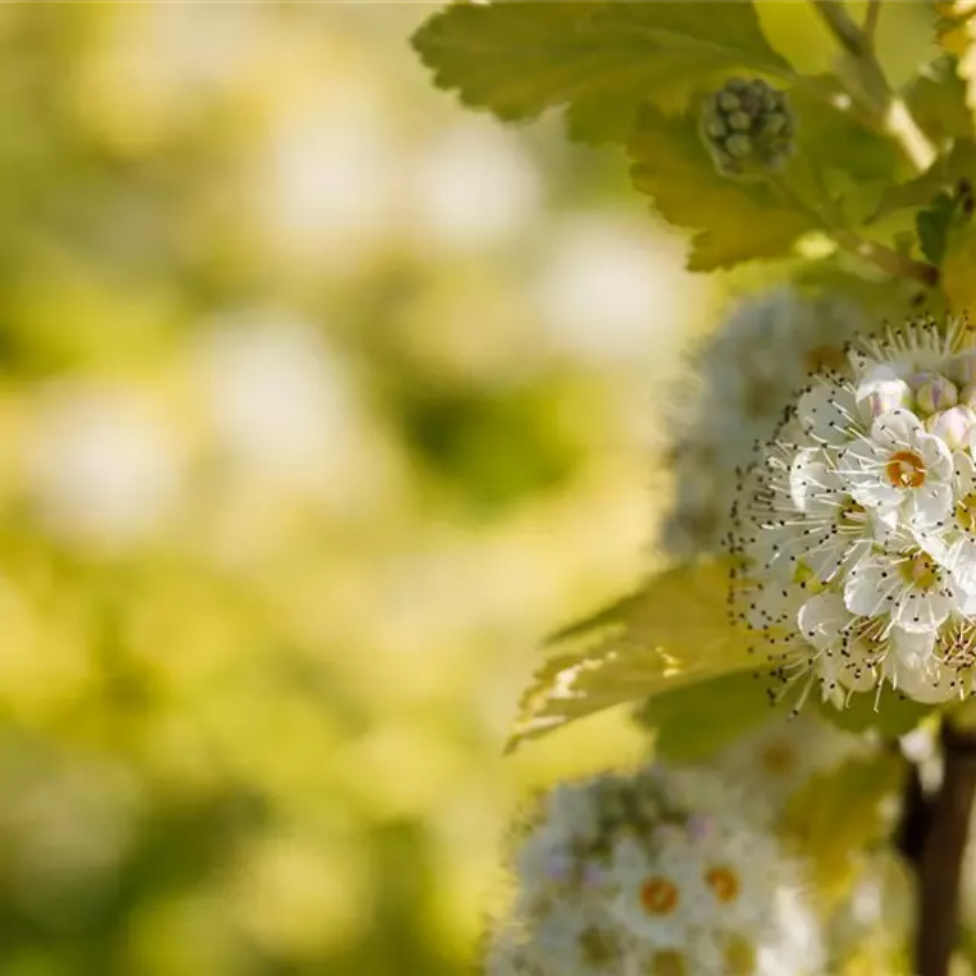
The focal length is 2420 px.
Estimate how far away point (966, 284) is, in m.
0.233
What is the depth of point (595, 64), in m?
0.254
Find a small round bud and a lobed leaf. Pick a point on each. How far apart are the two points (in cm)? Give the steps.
Small round bud: pixel (748, 128), depth ≈ 24.6 cm
Lobed leaf: pixel (639, 650), depth ≈ 24.4 cm
Difference across the image ≈ 5.4 cm
Depth difference = 24.6 - 24.4 = 0.2 cm
Straight-line distance = sqrt(difference across the image^2 + depth difference^2) = sqrt(5.4^2 + 0.2^2) = 5.4 cm
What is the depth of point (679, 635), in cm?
24.4
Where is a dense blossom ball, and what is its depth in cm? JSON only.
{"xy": [941, 525], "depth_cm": 22.0}
